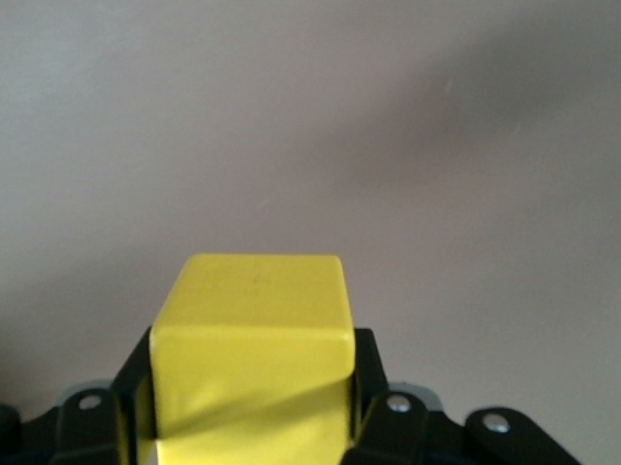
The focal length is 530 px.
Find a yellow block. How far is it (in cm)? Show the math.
Location: (254, 347)
Endpoints: (153, 373), (351, 373)
Apparent size = 351 - 153 = 198 px
Real size ~ 4.7 cm
Distance = focal length * real size / apparent size = 530 * 4.7 / 198 = 12.6 cm
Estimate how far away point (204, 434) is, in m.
0.127
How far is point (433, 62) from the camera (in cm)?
40.6
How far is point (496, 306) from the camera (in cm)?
47.2
